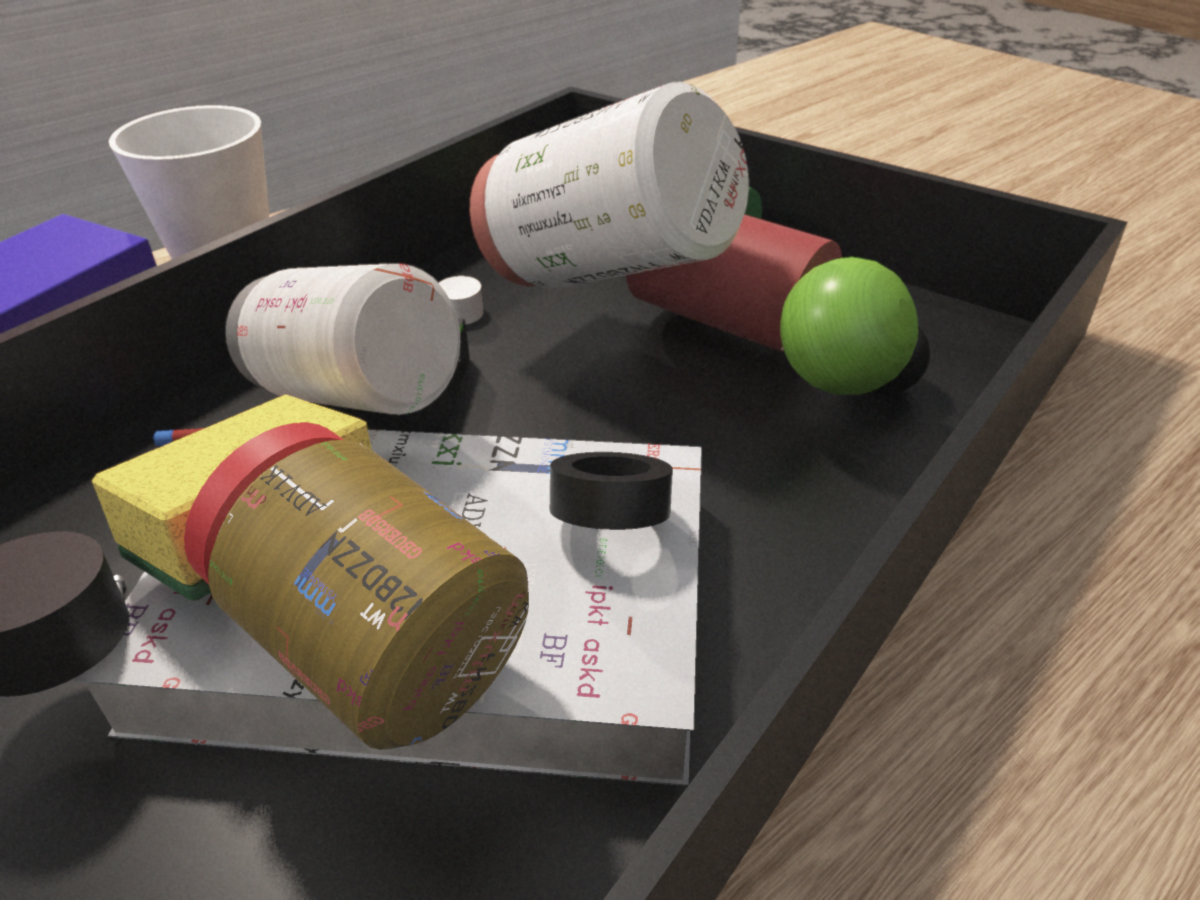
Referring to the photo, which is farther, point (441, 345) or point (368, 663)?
point (441, 345)

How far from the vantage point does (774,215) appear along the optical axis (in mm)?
641

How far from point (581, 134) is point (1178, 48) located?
3.402 metres

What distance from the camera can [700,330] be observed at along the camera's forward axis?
1.856 feet

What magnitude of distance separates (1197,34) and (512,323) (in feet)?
11.456

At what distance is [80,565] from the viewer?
32.9 cm

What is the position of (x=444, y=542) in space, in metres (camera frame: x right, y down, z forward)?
(-0.047, 0.028, 0.276)

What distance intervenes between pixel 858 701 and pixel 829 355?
16.3cm

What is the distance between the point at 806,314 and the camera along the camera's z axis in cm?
43.9

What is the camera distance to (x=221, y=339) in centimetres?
52.9

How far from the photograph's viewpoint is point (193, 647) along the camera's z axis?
33.8 cm

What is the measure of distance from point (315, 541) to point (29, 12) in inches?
27.21

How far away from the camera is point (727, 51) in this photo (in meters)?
1.266

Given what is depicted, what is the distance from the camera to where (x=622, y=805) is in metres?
0.325

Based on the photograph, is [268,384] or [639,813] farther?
[268,384]

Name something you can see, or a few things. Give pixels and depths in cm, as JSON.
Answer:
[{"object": "jar", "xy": [614, 192], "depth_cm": 42.8}]

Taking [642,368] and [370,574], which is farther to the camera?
[642,368]

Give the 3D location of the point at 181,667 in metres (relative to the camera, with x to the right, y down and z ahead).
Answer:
(-0.151, 0.078, 0.331)
